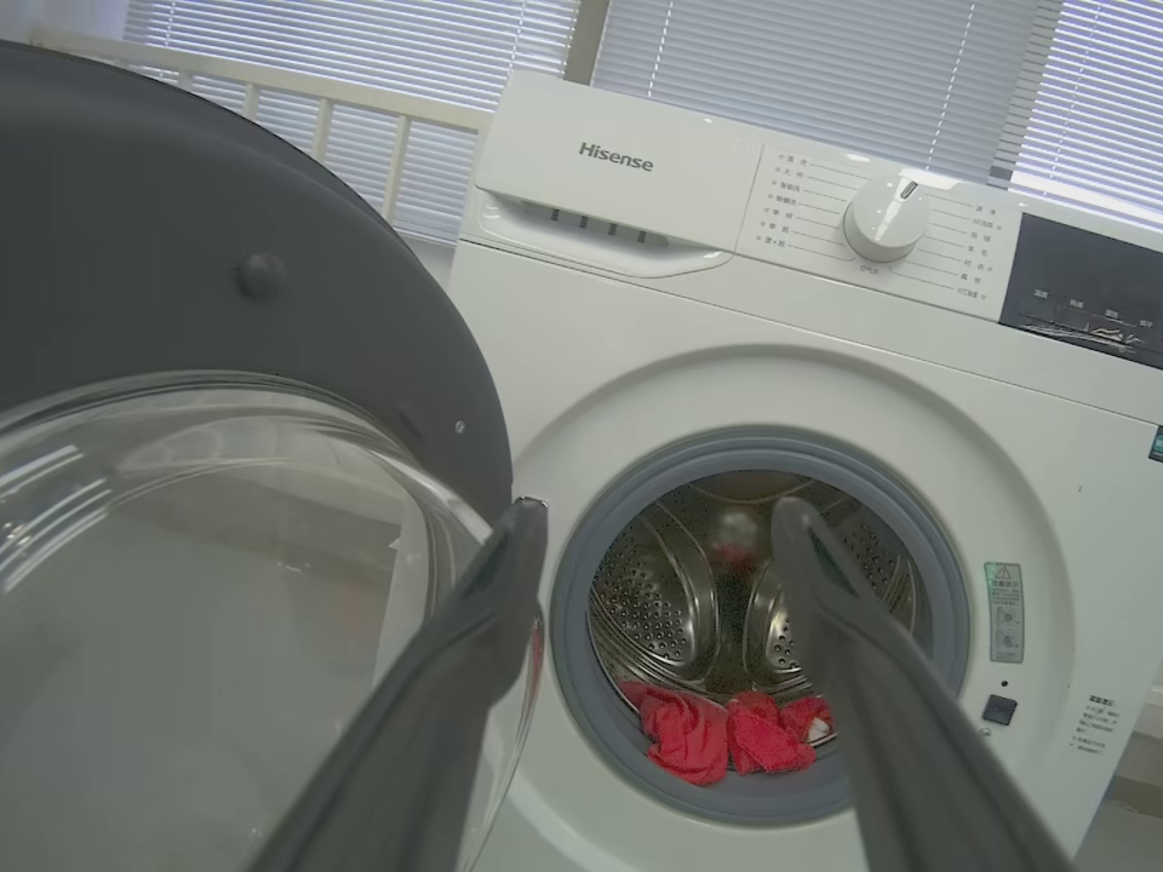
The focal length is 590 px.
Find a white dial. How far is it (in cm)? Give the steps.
Location: (886, 221)
Edges: (857, 252), (918, 183)
Apparent span = sqrt((918 - 857)**2 + (252 - 183)**2) = 92 px
Actual span ~ 6.2 cm
Depth = focal length * actual span / apparent span = 590 * 6.2 / 92 = 39.8 cm
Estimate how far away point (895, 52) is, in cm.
117.7
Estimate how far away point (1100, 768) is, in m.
0.441
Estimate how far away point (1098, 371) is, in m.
0.409
